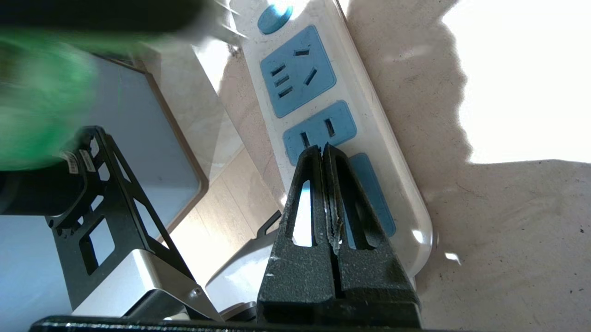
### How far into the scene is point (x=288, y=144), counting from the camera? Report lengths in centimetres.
13.8 centimetres

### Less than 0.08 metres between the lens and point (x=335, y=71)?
no

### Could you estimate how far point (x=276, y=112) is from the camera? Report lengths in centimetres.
14.3 centimetres

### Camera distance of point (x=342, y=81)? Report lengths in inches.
4.9 inches

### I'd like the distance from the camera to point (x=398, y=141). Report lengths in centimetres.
12.8 centimetres

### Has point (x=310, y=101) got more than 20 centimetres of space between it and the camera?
no

